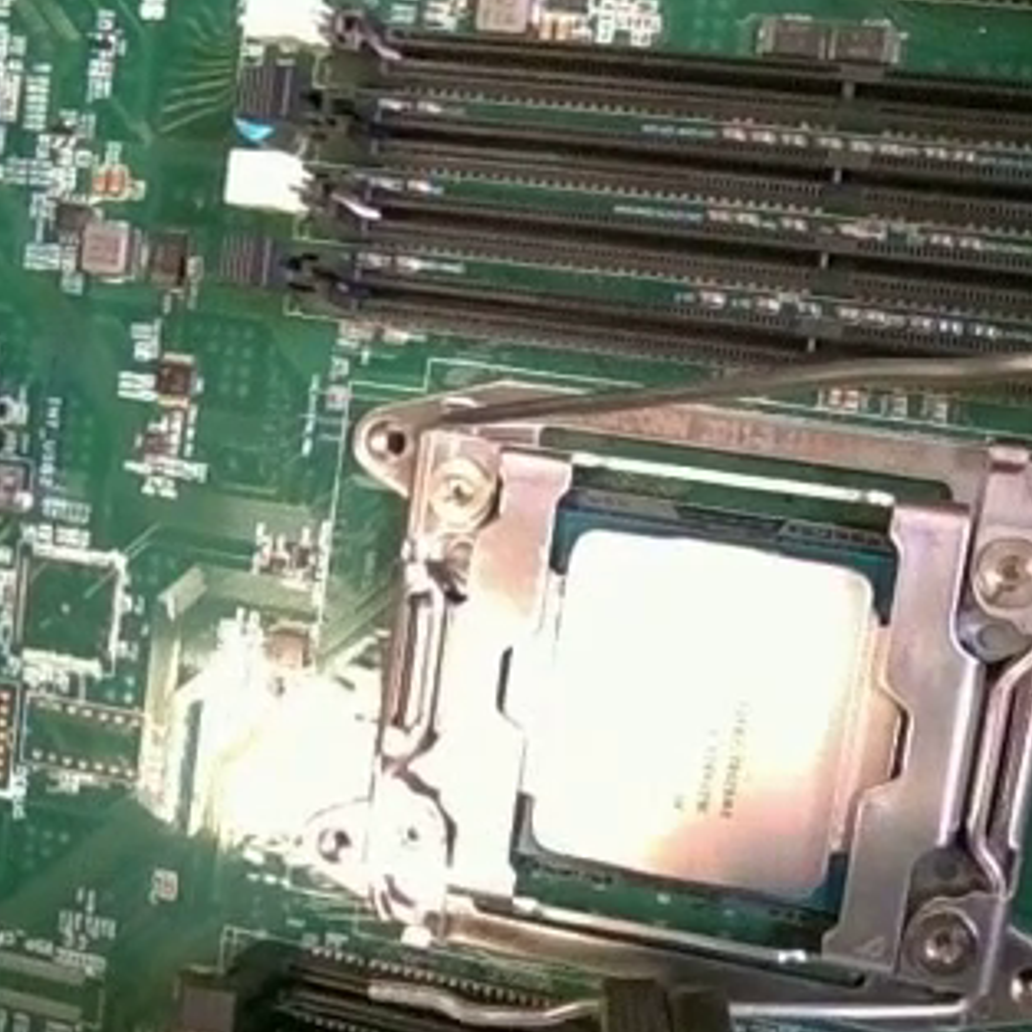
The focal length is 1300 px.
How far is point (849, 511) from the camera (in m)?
0.161
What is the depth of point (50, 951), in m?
0.192
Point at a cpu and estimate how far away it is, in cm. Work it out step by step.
Location: (695, 695)
Edges: (672, 874), (728, 547)
Size in the image = √((728 − 672)² + (874 − 547)²) = 332 px
True size ≈ 4.2 cm
Distance = focal length × true size / size in the image = 1300 × 4.2 / 332 = 16.4 cm
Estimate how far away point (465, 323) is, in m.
0.170
